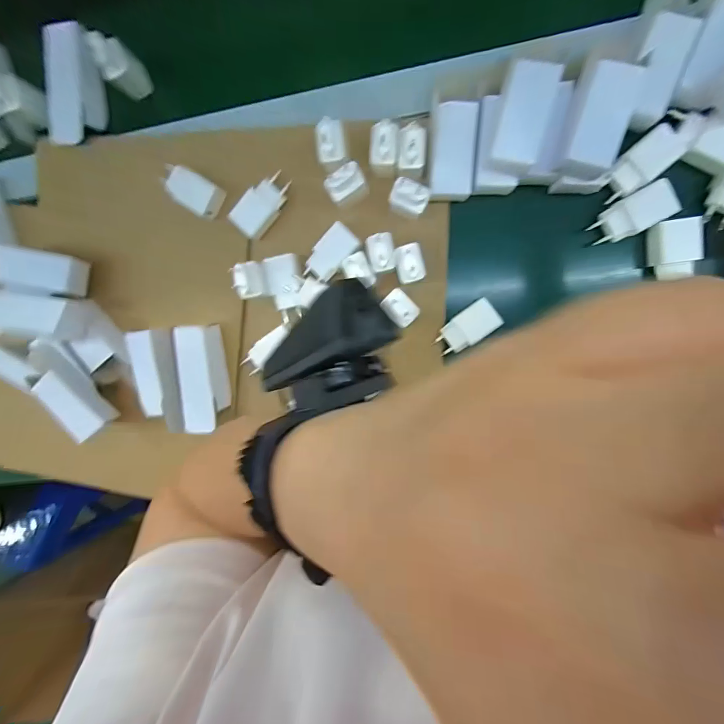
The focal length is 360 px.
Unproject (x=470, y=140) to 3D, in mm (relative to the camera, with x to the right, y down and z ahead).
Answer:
(115, -233, 379)

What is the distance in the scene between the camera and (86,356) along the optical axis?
46.8cm

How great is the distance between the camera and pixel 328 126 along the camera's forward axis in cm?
36.6

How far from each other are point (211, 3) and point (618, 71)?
1.930 feet

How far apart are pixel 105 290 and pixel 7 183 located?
191 mm

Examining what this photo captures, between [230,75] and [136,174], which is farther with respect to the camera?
[230,75]

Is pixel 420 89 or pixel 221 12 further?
pixel 221 12

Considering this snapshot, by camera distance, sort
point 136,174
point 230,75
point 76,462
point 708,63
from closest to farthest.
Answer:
point 708,63 < point 136,174 < point 230,75 < point 76,462

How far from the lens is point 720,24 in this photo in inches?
13.33

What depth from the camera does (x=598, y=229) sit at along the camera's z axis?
1.310 ft

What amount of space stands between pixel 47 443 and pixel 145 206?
512mm

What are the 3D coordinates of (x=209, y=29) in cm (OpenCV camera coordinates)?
(-23.9, -52.2, 56.5)

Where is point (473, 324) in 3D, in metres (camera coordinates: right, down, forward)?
(0.128, -0.043, 0.414)

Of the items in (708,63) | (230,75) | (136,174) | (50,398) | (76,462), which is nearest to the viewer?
(708,63)

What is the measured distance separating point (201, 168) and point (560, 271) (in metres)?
0.56

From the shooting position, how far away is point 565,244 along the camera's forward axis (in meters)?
0.42

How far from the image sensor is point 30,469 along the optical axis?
689 millimetres

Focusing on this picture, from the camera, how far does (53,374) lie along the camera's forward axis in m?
0.43

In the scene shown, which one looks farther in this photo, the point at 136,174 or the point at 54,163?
the point at 136,174

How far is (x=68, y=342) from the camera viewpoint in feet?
1.52

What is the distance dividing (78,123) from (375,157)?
1.253 feet

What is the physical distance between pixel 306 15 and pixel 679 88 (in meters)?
0.61

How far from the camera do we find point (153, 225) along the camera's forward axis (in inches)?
22.19
